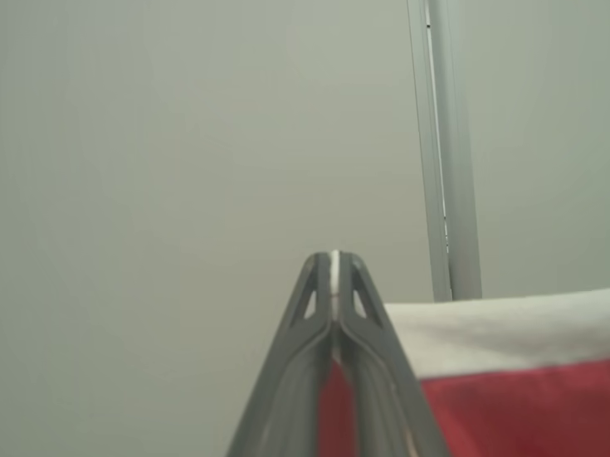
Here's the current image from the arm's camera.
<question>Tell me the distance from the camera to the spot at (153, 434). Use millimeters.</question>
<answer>436 mm.</answer>
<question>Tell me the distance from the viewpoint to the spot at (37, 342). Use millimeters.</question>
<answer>414 mm.</answer>
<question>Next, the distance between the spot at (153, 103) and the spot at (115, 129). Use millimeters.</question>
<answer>48 mm.</answer>
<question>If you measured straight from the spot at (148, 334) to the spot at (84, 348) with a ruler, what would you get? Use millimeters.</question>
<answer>61 mm.</answer>
